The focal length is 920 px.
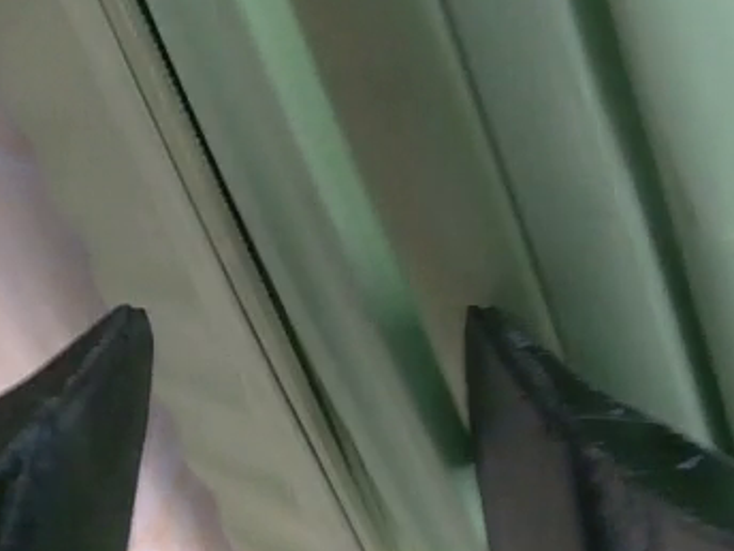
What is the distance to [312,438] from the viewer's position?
16.7cm

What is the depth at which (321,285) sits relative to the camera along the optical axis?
5.59 inches

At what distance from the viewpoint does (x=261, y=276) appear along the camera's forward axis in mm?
156

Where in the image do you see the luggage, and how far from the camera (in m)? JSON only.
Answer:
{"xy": [709, 11], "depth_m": 0.100}

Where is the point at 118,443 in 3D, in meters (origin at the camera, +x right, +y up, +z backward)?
(-0.032, -0.022, -0.120)

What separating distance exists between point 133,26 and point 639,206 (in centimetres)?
8.2

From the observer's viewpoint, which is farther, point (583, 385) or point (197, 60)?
point (197, 60)

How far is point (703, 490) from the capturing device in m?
0.077

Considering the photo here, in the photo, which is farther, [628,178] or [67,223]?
[67,223]

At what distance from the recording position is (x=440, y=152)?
0.136m

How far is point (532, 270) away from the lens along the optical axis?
136mm

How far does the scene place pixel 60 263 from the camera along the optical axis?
0.928 ft

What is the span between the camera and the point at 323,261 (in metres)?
0.138

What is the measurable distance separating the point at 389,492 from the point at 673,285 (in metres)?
0.062

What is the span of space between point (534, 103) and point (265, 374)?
0.240 feet

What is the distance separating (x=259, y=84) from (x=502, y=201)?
38 mm

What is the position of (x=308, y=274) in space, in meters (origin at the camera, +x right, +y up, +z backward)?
(-0.009, 0.000, -0.144)

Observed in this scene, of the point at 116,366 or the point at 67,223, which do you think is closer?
the point at 116,366
